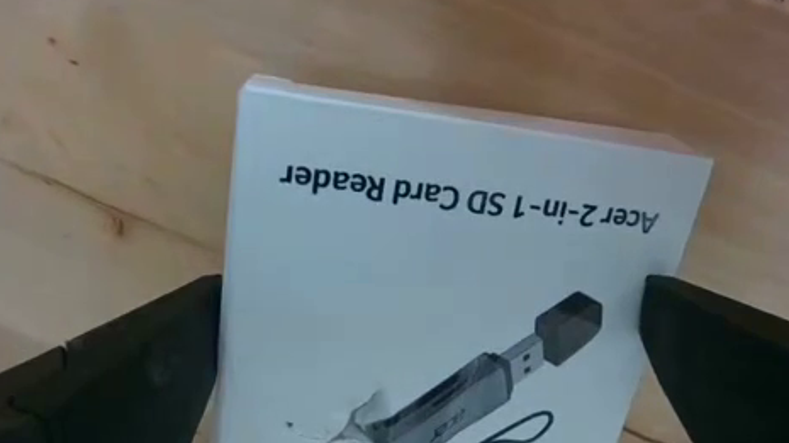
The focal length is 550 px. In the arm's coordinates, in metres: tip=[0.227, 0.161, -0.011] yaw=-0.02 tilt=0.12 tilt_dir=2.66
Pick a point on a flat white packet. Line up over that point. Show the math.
Flat white packet: pixel (448, 297)
Where the gripper would land: (449, 306)
Error right in the image ≈ 0.000 m
Error up in the image ≈ 0.003 m
Image right, in the arm's axes = (cos(yaw), sin(yaw)) = (cos(-0.02), sin(-0.02)) = (1.000, -0.020)
Image up, in the arm's axes = (-sin(yaw), cos(yaw)) = (0.020, 1.000)
Move = error right × image right + error up × image up = 0.000 × (1.000, -0.020) + 0.003 × (0.020, 1.000) = (0.000, 0.003) m
Goal = tip + move = (0.227, 0.161) + (0.000, 0.003) = (0.227, 0.164) m
Length of the move = √(0.000² + 0.003²) = 0.003 m
Already lined up (within 0.02 m)? 0.003 < 0.02, so yes
